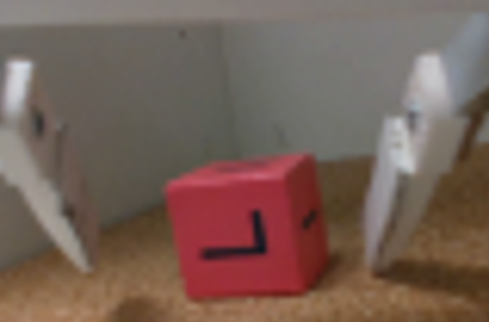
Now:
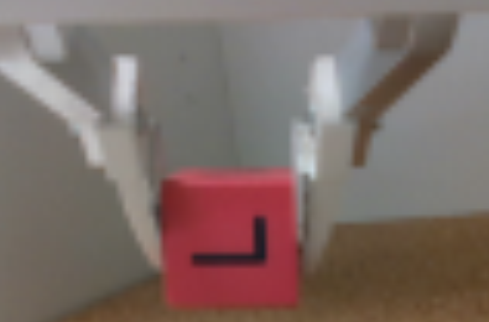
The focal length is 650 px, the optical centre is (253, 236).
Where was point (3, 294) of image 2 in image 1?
[3, 218]
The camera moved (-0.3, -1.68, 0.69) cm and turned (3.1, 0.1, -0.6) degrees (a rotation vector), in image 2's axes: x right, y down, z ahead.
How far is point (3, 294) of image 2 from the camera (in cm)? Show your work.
Match in image 1: (3, 218)
Lens distortion: small
With the camera's turn undone = (3, 218) rotated by (-3.1, -0.1, 0.6) degrees = (2, 251)
Shift in y = 251 - 294 = -43 px
Pixels from centre = 251 - 236 = 15 px
Depth = (focal length × move down - pixels from centre × move ahead) / shift = (650 × (-1.68) - 15 × 0.69) / (-43) = (-1092 - 10.35) / (-43) = -1102.35 / (-43) = 25.6 cm
